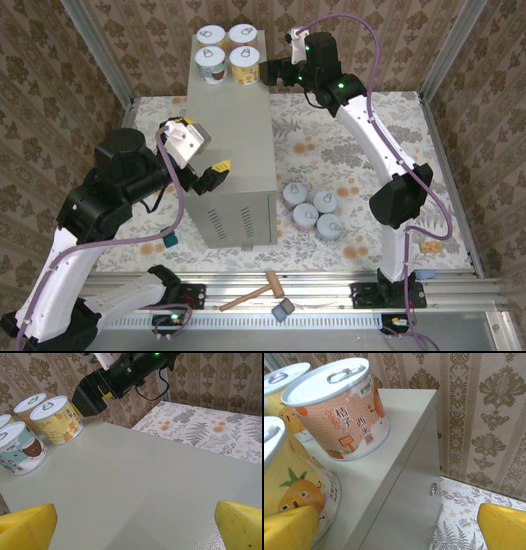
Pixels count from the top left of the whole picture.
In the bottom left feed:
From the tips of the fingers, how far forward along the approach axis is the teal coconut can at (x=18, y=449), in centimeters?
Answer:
The teal coconut can at (x=18, y=449): 15.7 centimeters.
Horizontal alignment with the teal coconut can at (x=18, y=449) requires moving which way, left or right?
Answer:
Going by the photo, left.
